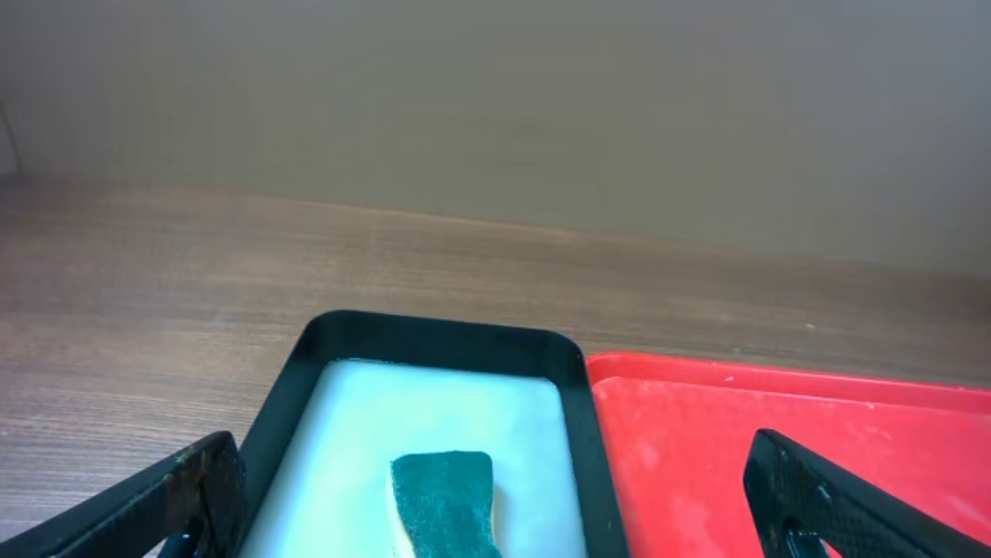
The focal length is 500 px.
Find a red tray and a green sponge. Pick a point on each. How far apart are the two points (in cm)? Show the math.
Red tray: at (903, 431), depth ≈ 37.2 cm
Green sponge: at (438, 493), depth ≈ 24.9 cm
Offset across the image ≈ 33.3 cm
Depth offset = 37.2 - 24.9 = 12.3 cm
Total distance = √(offset across the image² + depth offset²) = √(33.3² + 12.3²) = 35.5 cm
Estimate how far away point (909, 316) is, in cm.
53.9
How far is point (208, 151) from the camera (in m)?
0.56
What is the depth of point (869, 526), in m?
0.06
